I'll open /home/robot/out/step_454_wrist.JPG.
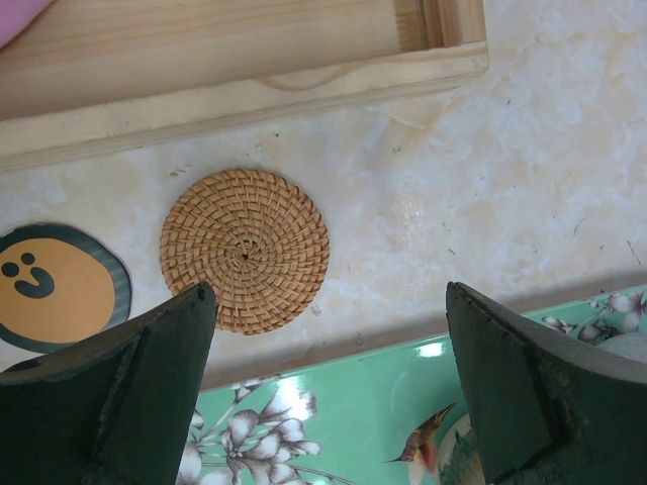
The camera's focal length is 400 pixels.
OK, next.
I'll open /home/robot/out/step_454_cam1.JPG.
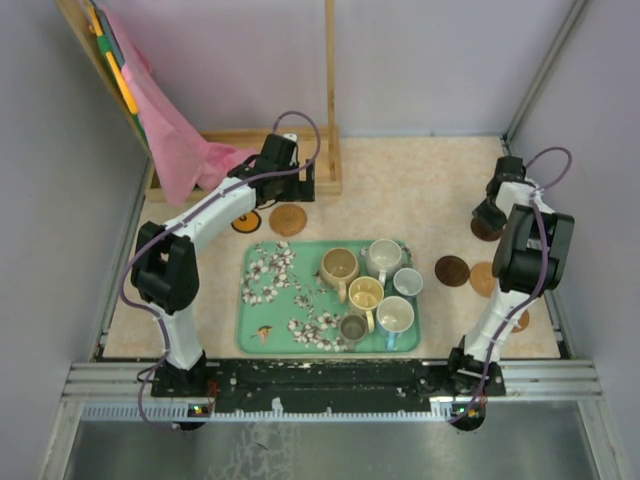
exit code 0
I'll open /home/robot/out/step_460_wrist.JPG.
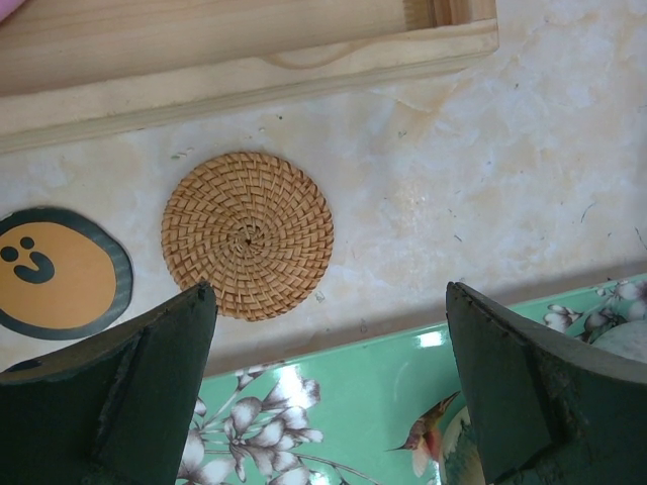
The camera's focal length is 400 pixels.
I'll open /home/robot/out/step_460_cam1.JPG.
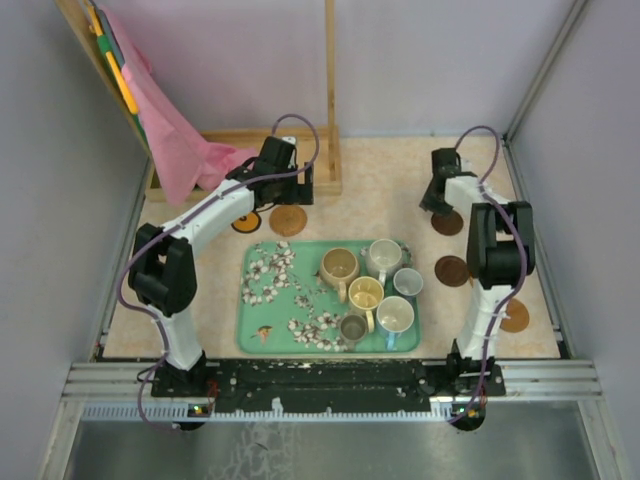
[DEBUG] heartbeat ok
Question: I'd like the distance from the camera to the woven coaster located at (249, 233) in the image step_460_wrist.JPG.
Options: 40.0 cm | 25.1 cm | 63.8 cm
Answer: 25.1 cm

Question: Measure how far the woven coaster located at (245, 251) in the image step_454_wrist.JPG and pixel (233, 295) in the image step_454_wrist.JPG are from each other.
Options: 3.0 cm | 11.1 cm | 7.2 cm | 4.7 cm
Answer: 3.0 cm

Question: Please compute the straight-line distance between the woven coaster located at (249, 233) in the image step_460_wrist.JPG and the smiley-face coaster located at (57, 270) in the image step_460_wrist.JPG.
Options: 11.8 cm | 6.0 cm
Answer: 11.8 cm

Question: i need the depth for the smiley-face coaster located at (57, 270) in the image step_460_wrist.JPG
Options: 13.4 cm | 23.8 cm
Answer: 23.8 cm

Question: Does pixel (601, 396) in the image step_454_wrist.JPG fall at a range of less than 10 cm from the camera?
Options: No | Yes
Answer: Yes

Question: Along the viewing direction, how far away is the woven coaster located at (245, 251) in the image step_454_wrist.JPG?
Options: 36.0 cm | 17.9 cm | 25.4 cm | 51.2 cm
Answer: 25.4 cm

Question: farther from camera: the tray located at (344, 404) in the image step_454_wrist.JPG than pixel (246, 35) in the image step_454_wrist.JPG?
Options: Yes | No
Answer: Yes

